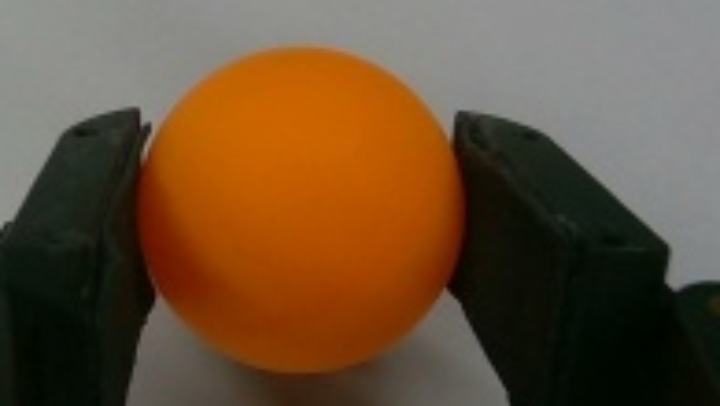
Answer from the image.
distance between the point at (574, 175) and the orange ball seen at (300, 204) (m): 0.029
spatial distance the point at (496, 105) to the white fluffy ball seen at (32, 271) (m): not in the image
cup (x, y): can't see any cup
